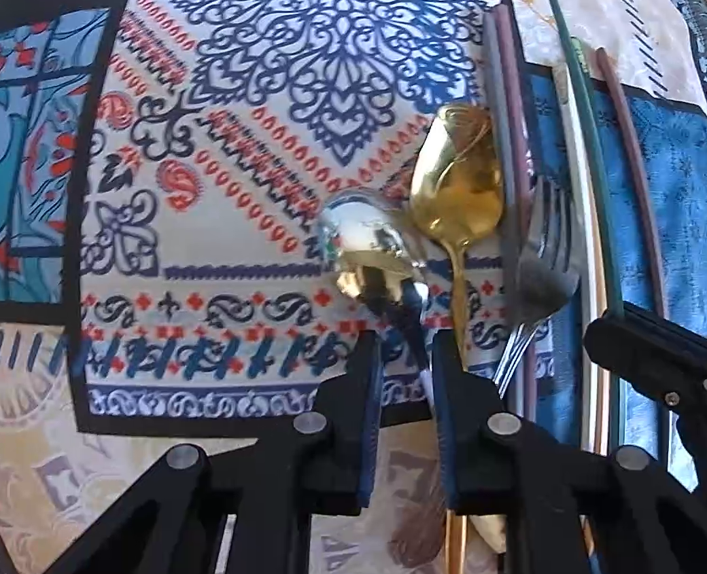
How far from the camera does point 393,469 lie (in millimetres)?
131

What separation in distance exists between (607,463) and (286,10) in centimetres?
17.2

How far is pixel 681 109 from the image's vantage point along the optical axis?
6.69 inches

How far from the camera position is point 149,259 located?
0.396 feet

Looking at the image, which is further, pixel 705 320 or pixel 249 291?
pixel 705 320

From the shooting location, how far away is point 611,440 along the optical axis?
145mm

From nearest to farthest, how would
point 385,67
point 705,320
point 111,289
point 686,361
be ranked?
point 686,361
point 111,289
point 385,67
point 705,320

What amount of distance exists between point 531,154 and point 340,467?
5.31 inches

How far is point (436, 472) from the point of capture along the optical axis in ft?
0.439

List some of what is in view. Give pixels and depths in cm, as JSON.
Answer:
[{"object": "gold spoon", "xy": [459, 183], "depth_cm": 12.6}, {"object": "fork", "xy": [541, 250], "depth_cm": 13.2}, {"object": "teal chopstick", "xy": [593, 139], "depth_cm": 15.1}]

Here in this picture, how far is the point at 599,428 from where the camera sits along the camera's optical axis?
0.145m

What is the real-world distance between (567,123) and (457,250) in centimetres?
8.2

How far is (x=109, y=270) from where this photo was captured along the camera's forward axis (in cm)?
11.8

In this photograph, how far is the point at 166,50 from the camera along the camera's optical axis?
0.404 ft

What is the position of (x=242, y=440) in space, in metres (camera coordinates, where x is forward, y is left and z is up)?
(0.123, 0.036, -0.049)

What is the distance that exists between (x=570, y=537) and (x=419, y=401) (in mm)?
86

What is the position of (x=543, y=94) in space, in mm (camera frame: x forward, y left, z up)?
(152, -81, 82)

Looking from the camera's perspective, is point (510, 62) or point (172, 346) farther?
point (510, 62)
